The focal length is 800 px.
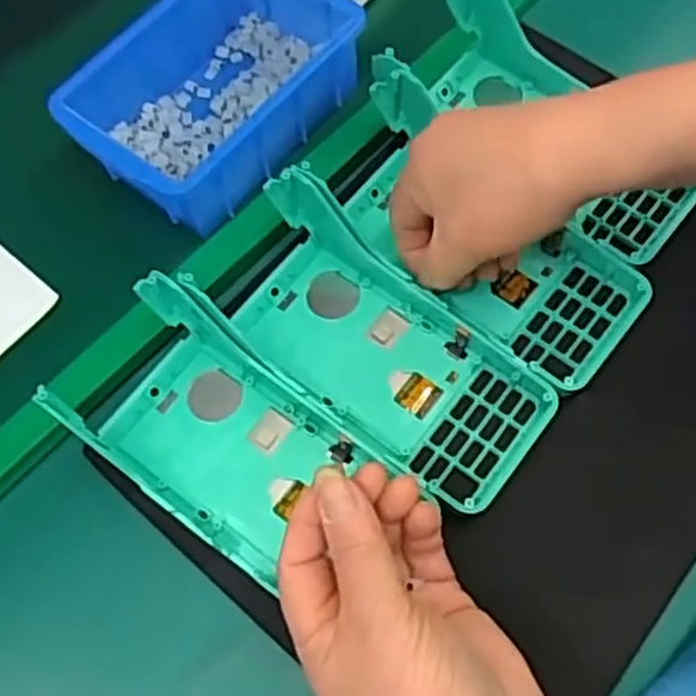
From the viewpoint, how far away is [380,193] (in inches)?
16.92

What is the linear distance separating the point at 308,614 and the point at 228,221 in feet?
0.700

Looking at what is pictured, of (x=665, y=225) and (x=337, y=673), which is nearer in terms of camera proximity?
(x=337, y=673)

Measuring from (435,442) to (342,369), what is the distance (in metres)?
0.057

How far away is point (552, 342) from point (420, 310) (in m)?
0.066

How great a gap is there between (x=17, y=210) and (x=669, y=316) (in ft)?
1.171

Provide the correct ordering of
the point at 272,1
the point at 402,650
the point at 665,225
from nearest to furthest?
the point at 402,650 < the point at 665,225 < the point at 272,1

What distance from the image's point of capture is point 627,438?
15.64 inches

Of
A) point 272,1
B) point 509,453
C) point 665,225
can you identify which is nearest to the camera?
point 509,453

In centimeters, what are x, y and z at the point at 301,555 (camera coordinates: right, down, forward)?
(-1.8, 7.9, 30.7)

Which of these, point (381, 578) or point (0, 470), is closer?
point (381, 578)

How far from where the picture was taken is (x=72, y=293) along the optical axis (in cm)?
41.5

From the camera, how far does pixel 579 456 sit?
392mm

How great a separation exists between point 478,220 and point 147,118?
214 mm

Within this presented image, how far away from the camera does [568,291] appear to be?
1.311 feet

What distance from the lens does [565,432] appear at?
0.396 metres

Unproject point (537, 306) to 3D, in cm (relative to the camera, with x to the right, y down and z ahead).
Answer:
(9.5, -2.1, 39.9)

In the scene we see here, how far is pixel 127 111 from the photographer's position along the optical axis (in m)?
0.448

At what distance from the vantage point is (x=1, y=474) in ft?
1.259

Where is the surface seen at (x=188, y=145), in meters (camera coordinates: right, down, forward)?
(-0.088, -0.111, 0.440)

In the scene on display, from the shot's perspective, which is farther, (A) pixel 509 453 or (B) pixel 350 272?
(B) pixel 350 272

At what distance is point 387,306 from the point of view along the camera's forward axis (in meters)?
0.404

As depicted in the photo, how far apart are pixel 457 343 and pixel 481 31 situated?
18.3cm
